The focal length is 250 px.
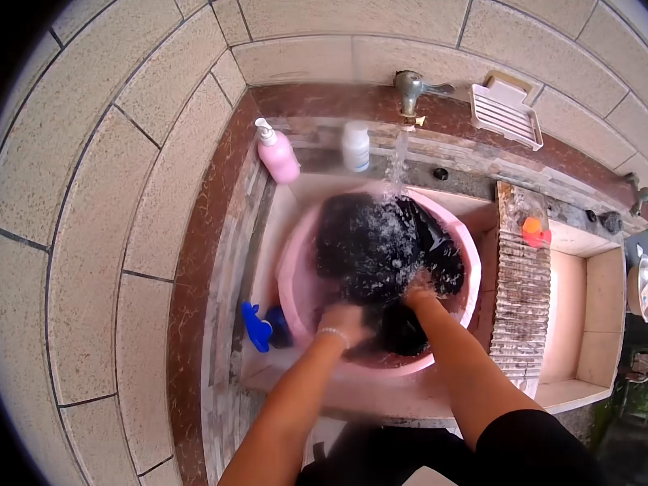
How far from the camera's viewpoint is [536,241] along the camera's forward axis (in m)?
0.405

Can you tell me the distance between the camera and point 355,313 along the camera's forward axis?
466 millimetres

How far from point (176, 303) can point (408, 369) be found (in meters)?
0.446

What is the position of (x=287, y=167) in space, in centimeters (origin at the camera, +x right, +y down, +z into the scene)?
(-7.8, -15.8, 50.6)

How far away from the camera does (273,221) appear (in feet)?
1.880

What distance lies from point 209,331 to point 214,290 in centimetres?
7.6

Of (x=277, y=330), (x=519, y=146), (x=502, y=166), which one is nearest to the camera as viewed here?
(x=519, y=146)

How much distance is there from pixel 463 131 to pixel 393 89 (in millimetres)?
160

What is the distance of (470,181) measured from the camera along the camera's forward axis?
0.505 meters

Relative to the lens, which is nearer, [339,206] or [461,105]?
[461,105]

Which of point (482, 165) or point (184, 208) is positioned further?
point (482, 165)

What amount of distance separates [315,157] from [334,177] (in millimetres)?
72

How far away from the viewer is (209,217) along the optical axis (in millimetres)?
385

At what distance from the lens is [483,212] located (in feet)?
1.861

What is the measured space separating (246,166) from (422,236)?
0.394 metres

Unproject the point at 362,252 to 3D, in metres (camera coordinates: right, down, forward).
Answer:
(0.076, 0.018, 0.487)

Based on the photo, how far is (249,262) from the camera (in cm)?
53.2

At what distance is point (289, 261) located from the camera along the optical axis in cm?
51.7

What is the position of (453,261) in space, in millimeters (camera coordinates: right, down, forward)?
(276, 38, 486)

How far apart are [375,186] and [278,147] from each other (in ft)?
0.755

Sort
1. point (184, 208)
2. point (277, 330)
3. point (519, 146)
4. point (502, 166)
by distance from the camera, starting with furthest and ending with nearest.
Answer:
point (277, 330) → point (502, 166) → point (519, 146) → point (184, 208)

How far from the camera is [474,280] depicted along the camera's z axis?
1.466 ft

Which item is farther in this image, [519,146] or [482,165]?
[482,165]
